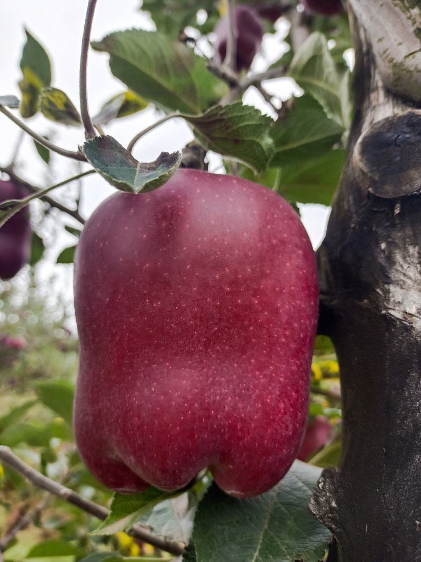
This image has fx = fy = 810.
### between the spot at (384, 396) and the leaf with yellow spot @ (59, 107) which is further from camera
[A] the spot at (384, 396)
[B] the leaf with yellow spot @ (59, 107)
[B] the leaf with yellow spot @ (59, 107)

